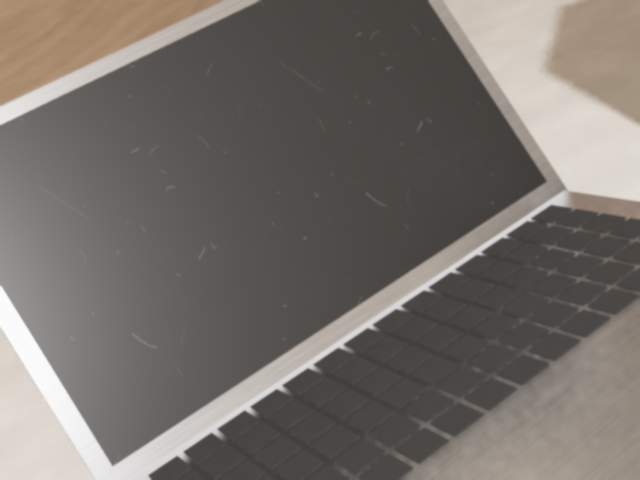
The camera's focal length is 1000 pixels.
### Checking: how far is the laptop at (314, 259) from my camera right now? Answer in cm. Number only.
51.0

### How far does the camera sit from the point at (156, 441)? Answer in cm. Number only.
46.4

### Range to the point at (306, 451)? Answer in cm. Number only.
42.3

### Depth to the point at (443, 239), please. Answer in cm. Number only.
53.6

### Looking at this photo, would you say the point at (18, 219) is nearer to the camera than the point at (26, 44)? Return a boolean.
true

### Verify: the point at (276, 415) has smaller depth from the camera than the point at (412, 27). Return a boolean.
true

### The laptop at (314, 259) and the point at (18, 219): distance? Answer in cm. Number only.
14.6

